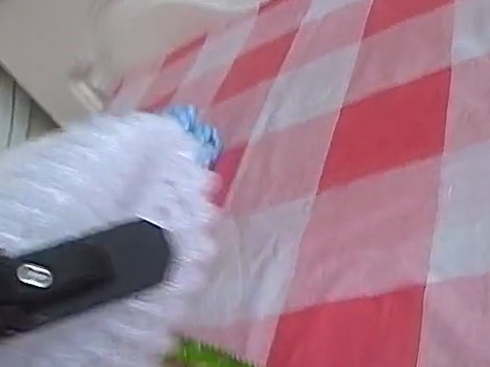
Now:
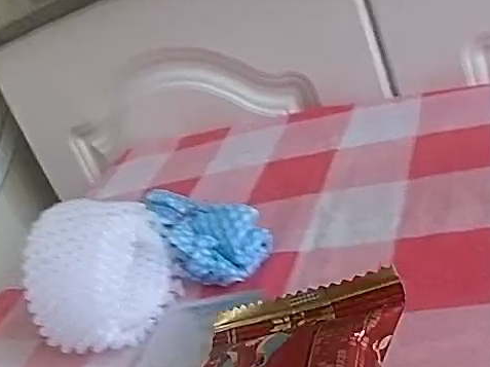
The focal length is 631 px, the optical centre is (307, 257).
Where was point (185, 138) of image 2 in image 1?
[169, 55]
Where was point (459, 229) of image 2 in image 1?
[407, 80]
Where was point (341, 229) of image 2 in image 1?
[291, 108]
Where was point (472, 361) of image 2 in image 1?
[403, 230]
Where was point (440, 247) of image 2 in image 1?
[385, 104]
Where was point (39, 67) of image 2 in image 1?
[21, 24]
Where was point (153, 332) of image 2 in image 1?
hidden
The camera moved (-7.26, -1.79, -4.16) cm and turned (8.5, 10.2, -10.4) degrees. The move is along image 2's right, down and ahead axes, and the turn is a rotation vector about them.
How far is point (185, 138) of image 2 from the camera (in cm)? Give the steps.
Match in image 1: (169, 55)
Lens distortion: too large to triangulate
Estimated depth ≈ 55.3 cm
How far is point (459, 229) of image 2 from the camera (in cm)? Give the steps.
Match in image 1: (407, 80)
Lens distortion: too large to triangulate
Estimated depth ≈ 31.6 cm
